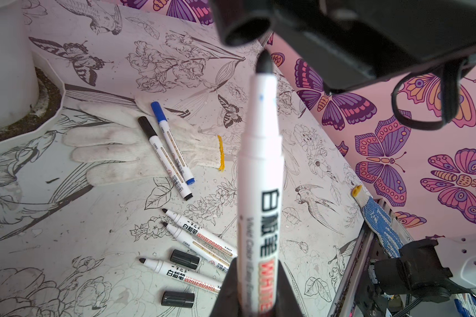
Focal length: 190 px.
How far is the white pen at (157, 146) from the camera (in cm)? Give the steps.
Physical span ≈ 13.7 cm
Endpoints: (139, 117), (189, 198)
Span in the image = sqrt((189 - 139)^2 + (198 - 117)^2) = 95 px
Distance from the camera = focal length * physical span / span in the image = 190 * 13.7 / 95 = 27.4 cm
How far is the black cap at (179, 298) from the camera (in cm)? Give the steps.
Physical span ≈ 3.5 cm
Endpoints: (162, 297), (194, 300)
Span in the image = sqrt((194 - 162)^2 + (300 - 297)^2) = 32 px
Distance from the camera = focal length * physical span / span in the image = 190 * 3.5 / 32 = 20.8 cm
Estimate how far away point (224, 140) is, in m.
0.383
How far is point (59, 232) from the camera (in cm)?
19.4
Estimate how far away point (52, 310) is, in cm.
16.9
